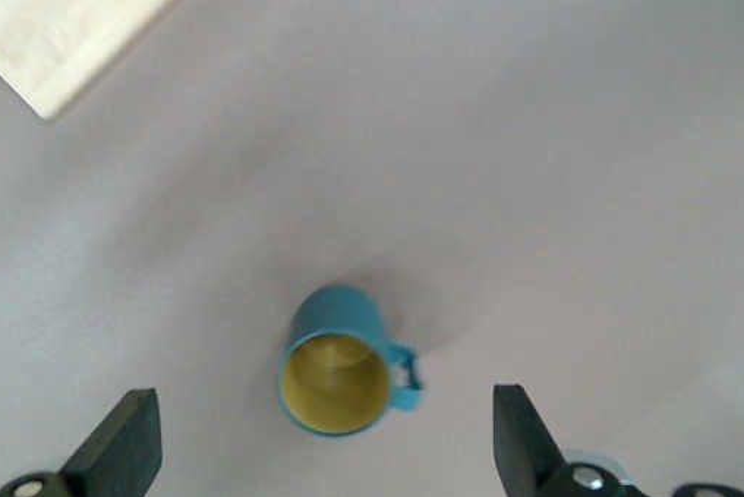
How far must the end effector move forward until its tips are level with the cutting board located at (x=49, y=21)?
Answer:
27.6 centimeters
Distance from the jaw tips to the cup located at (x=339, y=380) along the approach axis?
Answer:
26.6 centimeters
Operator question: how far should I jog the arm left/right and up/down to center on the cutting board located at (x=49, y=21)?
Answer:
22.1 centimeters left and 15.3 centimeters up
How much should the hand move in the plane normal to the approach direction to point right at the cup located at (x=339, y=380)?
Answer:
0.6 centimeters left and 12.2 centimeters down
